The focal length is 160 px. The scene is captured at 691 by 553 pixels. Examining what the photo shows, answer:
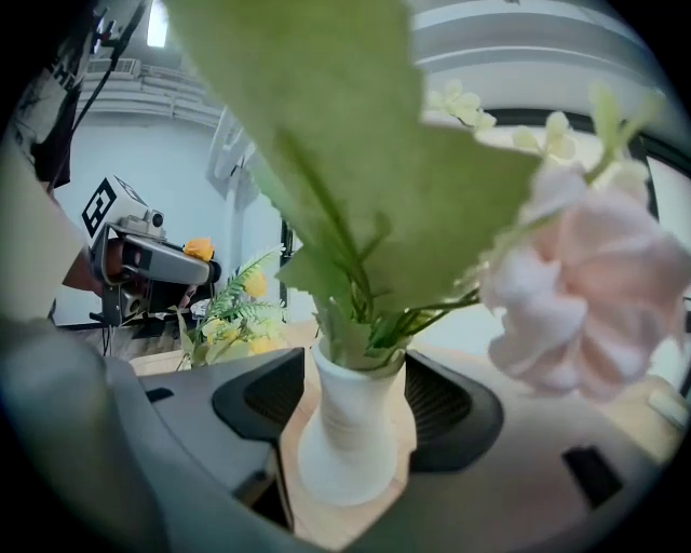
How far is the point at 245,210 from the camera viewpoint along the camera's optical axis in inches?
72.32

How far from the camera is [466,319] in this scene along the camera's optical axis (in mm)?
639

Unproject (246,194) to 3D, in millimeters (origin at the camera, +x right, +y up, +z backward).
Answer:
(-1315, 1028, -1818)

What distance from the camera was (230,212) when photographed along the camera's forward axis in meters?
1.730

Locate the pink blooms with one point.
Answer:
(588, 291)

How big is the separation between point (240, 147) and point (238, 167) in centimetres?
61.6

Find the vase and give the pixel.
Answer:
[349,432]

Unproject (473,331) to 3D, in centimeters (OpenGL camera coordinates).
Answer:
(58.0, -26.5, -61.8)

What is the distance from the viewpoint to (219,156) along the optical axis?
1.290 metres

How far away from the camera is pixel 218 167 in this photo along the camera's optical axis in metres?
1.525

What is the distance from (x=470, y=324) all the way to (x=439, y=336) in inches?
6.24

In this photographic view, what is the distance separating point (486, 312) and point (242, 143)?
2.187m

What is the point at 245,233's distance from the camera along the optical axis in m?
1.839

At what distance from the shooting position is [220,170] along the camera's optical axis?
156.8 cm

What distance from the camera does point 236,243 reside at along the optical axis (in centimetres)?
186.8
